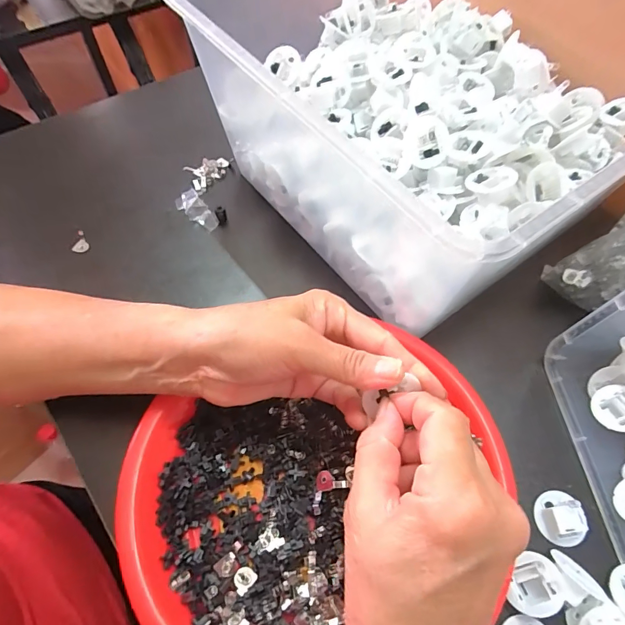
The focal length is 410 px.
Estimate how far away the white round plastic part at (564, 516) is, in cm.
26.1
